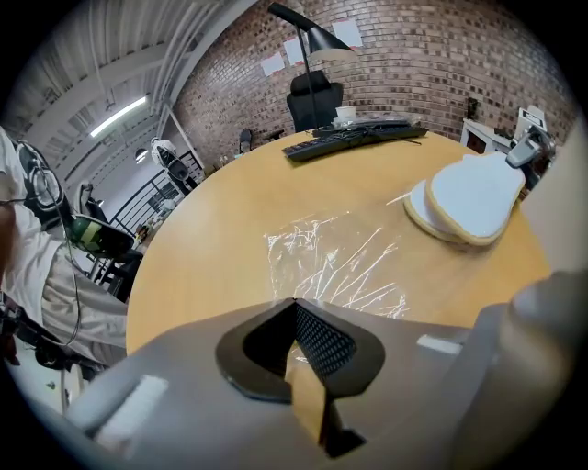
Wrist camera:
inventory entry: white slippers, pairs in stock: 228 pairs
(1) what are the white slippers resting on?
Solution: the wooden table
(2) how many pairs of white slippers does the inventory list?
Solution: 228 pairs
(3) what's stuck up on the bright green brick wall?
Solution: the brick wall is reddish-brown, not green, and it has some white sheets of paper on it.
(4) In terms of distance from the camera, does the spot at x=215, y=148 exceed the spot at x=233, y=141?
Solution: yes
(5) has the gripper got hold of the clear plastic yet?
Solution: no, the clear plastic is lying flat out in front of the jaws.
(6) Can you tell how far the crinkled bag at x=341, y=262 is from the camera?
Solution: 13 cm
